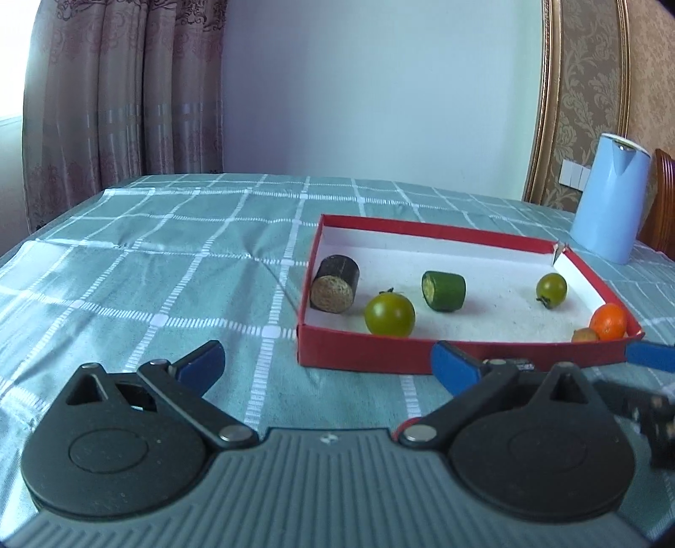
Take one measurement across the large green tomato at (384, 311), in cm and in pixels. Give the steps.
Physical size ≈ 3.4 cm
Edge pixels: (364, 310), (414, 314)
Size in pixels = √((414 - 364)² + (314 - 310)²) = 50 px
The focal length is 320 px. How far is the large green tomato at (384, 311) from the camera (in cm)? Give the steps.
Depth = focal length × physical size / size in pixels = 320 × 3.4 / 50 = 21.8 cm
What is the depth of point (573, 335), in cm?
20.0
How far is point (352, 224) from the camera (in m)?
0.34
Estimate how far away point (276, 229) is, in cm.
37.1
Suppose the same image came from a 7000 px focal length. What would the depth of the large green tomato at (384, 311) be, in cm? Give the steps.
Depth = focal length × physical size / size in pixels = 7000 × 3.4 / 50 = 476.0 cm
